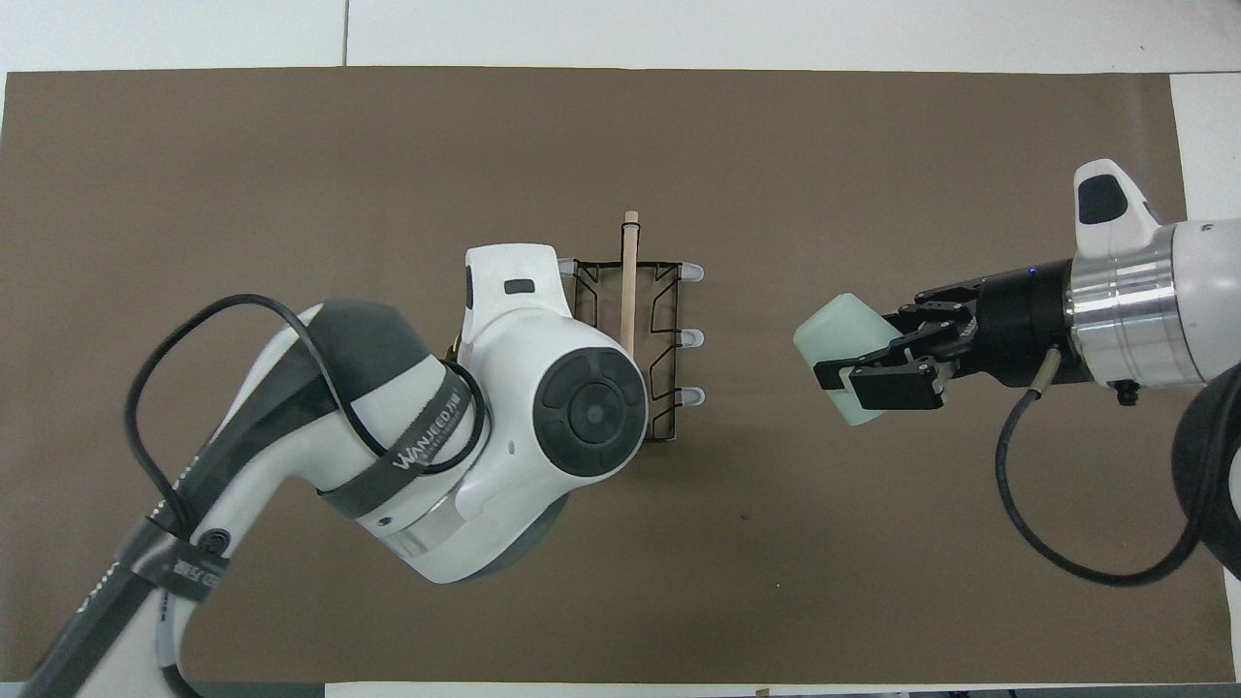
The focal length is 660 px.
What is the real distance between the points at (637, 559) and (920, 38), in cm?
79.3
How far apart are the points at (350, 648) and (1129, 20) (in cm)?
131.9
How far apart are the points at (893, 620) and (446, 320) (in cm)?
67.6
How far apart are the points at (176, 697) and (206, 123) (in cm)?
82.9
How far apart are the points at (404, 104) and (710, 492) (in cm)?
65.4
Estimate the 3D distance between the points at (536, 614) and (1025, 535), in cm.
61.2
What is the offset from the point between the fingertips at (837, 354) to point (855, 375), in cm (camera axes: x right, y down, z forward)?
-1.3, 1.4, -7.7
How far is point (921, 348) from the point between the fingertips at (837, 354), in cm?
9.1
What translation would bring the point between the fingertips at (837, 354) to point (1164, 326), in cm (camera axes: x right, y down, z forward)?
10.2, -1.6, -19.5
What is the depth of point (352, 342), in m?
0.331
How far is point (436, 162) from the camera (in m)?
0.887
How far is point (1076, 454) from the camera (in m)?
0.844
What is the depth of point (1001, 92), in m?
0.892
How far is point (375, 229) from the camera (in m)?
0.877
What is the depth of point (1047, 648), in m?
0.813
